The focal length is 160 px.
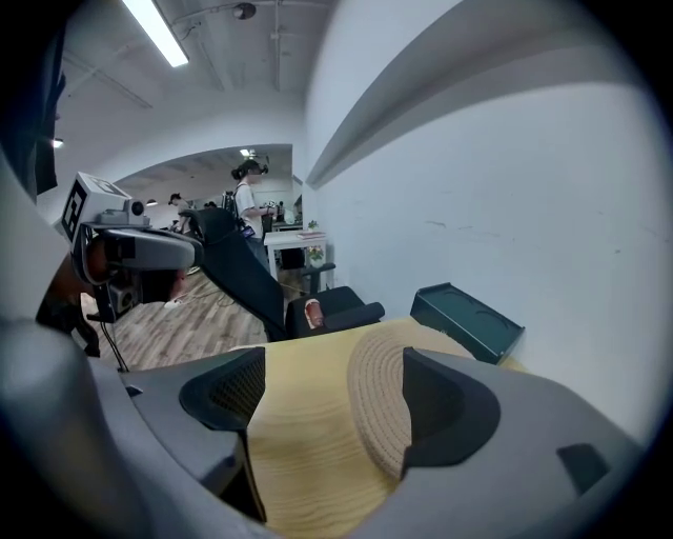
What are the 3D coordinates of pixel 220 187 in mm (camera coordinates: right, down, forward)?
(-2958, -2150, 3331)

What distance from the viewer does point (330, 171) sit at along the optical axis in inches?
56.79

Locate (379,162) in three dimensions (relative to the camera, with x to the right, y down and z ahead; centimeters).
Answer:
(22.2, -53.7, 68.6)

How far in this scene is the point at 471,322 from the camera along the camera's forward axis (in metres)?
0.265

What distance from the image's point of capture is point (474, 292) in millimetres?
332

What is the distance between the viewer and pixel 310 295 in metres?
1.052

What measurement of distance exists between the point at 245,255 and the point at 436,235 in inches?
31.30

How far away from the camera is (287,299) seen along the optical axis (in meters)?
1.834

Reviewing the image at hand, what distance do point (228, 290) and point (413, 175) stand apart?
2.450 ft

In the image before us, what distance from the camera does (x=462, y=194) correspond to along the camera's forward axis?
336mm

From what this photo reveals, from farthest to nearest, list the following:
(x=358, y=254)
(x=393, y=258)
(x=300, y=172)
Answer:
(x=300, y=172)
(x=358, y=254)
(x=393, y=258)

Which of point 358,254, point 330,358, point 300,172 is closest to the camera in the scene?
point 330,358

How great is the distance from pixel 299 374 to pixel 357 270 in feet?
2.838

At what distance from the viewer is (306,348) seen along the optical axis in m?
0.313

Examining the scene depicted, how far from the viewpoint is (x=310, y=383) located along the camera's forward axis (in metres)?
0.240

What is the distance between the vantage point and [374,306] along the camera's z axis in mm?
601

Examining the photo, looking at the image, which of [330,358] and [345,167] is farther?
[345,167]

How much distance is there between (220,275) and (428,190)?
28.53 inches

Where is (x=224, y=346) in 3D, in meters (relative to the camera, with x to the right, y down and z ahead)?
(-0.914, 0.633, 1.096)

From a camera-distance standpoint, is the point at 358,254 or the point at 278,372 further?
the point at 358,254

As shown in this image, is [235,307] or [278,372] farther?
[235,307]

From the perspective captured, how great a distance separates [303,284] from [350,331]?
1.886 m

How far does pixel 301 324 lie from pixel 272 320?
0.912ft
